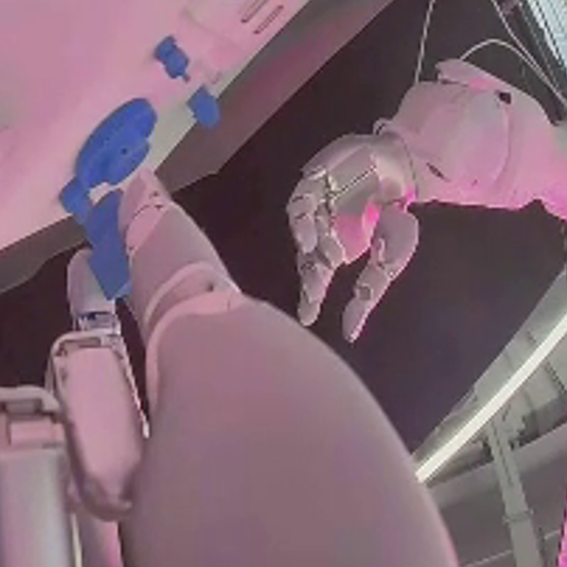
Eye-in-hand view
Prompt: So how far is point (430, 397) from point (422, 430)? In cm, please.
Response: roughly 11.4 cm

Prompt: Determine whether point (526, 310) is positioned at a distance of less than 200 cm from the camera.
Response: yes

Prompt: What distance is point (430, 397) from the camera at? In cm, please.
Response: Close to 138.8 cm.

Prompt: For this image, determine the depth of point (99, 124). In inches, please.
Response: Its depth is about 8.0 in.

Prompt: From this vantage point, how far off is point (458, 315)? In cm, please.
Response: The depth is 134.2 cm.

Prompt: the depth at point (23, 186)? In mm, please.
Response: Approximately 179 mm.

